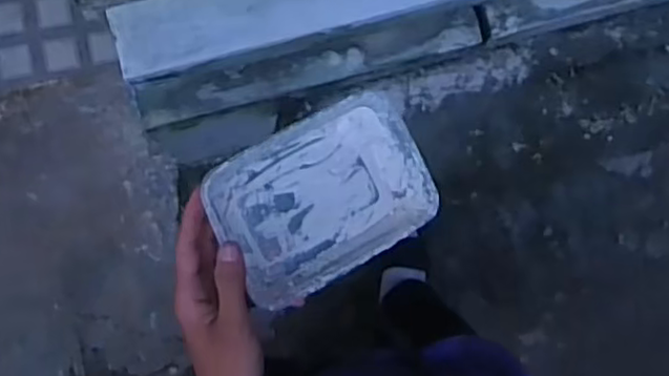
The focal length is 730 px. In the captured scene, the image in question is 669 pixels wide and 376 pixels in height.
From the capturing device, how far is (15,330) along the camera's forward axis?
4.980 ft

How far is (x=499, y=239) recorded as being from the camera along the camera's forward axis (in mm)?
1688

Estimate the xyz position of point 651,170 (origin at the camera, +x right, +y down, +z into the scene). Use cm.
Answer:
(76.1, -4.2, 174.0)

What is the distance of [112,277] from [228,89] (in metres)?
0.674

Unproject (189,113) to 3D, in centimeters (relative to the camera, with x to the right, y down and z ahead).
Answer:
(-21.8, -11.1, 109.4)

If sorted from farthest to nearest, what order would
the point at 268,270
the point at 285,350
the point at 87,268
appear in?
the point at 87,268
the point at 285,350
the point at 268,270

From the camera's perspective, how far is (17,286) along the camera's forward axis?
1526 millimetres

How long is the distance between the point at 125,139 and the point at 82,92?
0.481 feet

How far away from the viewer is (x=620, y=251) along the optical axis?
67.14 inches

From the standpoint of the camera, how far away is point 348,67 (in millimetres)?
1133

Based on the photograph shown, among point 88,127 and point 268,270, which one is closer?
point 268,270

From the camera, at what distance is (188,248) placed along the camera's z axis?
525mm

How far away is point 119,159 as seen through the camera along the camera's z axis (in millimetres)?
1593

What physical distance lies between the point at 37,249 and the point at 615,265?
1299 millimetres

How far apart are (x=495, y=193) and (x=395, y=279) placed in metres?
0.333

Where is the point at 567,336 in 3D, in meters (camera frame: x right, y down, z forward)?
(0.535, 0.341, 1.667)

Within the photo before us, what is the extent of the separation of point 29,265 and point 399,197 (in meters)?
1.174

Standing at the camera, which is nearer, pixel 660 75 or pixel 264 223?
pixel 264 223

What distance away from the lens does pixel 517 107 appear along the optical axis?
1700 mm

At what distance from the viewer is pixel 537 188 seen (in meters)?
1.711

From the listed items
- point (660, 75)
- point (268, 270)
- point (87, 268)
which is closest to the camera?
point (268, 270)

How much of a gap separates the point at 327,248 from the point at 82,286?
1.129 m
